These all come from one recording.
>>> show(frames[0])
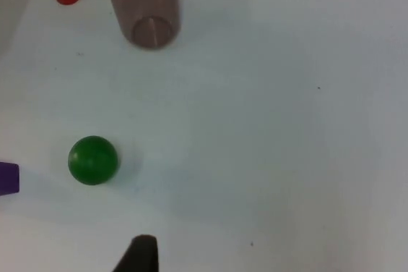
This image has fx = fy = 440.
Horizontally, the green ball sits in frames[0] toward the left.
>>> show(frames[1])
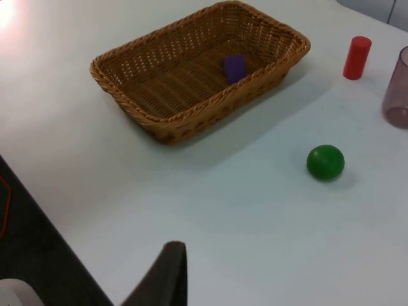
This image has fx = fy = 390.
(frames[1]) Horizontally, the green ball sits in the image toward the right.
